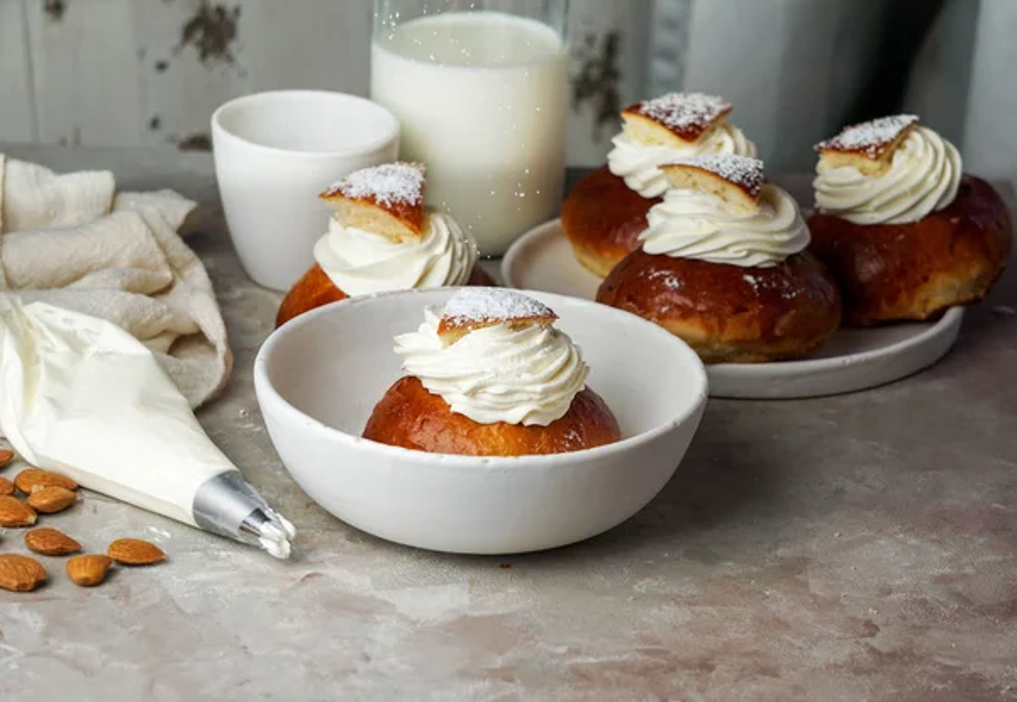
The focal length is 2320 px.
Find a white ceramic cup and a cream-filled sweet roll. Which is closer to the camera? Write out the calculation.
White ceramic cup: at (290, 170), depth ≈ 103.6 cm
Cream-filled sweet roll: at (490, 384), depth ≈ 81.6 cm
Depths: 81.6 < 103.6
Closer: cream-filled sweet roll
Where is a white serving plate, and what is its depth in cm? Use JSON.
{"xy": [756, 380], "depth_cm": 97.3}
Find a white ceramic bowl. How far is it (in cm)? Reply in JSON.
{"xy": [472, 489], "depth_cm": 79.0}
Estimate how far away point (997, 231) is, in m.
1.045
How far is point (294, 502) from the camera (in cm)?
87.3
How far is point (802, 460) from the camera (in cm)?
92.6
